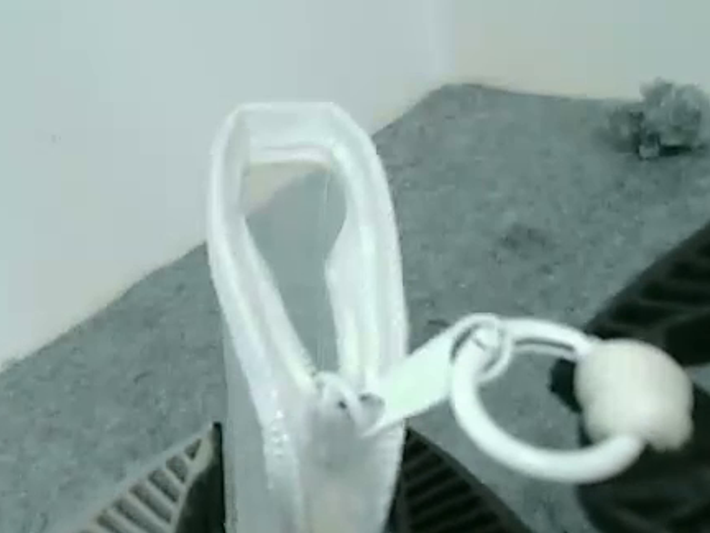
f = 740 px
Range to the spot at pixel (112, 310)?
Somewhere near 48.9cm.
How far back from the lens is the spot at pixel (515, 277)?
Approximately 42.5cm.
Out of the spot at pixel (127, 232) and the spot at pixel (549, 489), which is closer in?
It's the spot at pixel (549, 489).
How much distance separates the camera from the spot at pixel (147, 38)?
49.1cm.
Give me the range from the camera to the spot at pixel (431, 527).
About 9.9cm from the camera.
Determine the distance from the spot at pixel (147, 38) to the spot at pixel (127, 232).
I get 13.1cm.
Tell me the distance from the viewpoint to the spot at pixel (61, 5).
44.9cm.
